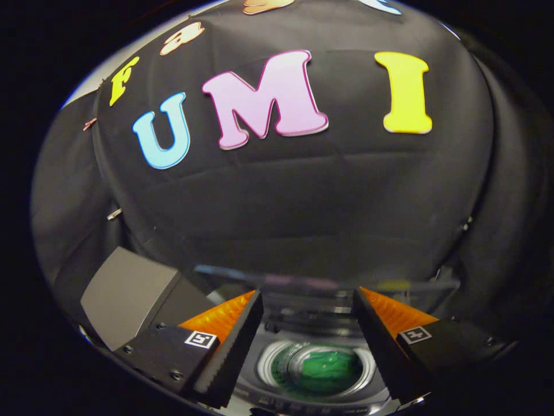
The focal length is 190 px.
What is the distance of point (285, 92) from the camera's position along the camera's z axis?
1.428ft

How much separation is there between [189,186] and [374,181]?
68.2 centimetres

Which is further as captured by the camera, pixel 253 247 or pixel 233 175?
pixel 253 247

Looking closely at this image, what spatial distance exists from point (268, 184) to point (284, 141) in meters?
0.172

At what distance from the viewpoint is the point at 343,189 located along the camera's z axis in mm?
566

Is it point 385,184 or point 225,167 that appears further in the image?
point 225,167

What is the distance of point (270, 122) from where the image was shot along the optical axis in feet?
1.646

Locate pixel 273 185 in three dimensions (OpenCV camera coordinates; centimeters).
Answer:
(-1.4, -8.6, 62.0)

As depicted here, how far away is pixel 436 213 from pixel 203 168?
879 mm

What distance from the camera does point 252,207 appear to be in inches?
27.43

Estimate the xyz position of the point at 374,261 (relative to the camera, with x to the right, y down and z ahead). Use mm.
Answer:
(414, 265, 705)

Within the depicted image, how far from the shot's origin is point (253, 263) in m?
0.892

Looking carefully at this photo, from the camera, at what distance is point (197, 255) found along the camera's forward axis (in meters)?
1.000

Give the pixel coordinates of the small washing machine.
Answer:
[257, 388]

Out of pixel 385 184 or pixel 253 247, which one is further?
pixel 253 247

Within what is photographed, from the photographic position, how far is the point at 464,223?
1.590 feet

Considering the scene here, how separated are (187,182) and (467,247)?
1201mm

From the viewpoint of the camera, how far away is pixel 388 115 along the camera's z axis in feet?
1.305
